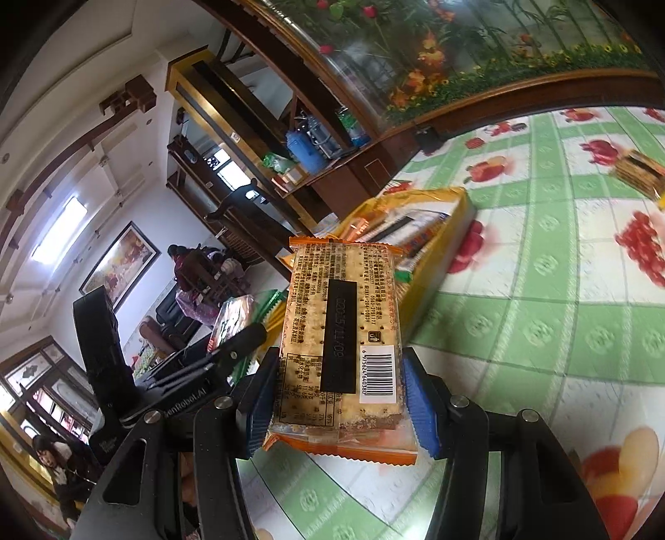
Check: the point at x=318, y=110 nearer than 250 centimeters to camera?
Yes.
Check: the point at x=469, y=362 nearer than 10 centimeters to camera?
No.
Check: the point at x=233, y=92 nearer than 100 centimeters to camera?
No.
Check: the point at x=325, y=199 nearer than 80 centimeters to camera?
No.
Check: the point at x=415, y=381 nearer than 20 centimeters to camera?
Yes.
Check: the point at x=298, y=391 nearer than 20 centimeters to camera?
Yes.
